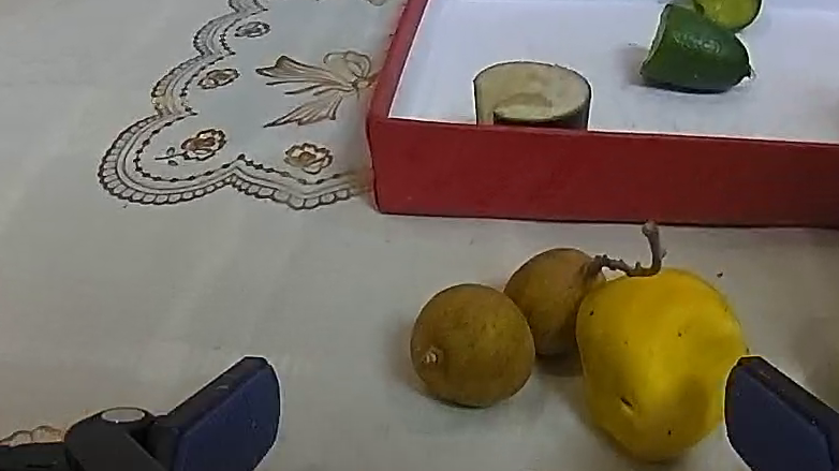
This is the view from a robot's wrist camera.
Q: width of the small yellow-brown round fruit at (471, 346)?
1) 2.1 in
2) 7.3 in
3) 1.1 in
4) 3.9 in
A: 3) 1.1 in
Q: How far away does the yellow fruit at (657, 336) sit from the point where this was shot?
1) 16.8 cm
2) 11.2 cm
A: 1) 16.8 cm
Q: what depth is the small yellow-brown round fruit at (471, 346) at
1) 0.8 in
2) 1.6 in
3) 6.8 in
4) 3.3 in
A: 3) 6.8 in
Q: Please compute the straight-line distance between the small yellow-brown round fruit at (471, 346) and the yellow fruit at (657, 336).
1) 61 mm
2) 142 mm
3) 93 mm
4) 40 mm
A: 4) 40 mm
